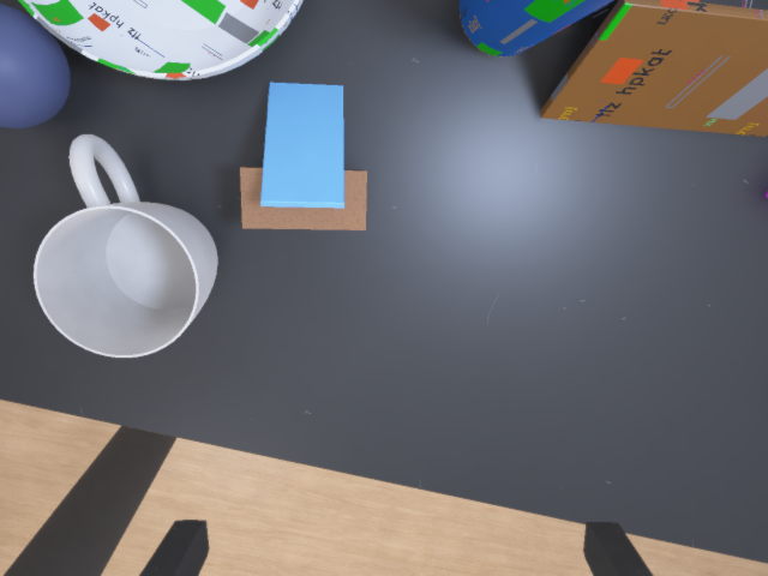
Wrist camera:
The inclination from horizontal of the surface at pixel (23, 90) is 50°.
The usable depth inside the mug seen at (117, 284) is 0.064 metres.
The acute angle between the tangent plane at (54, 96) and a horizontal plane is 83°.
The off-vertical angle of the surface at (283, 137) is 51°.
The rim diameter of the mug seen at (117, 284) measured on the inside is 0.072 metres.
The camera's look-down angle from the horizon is 75°.
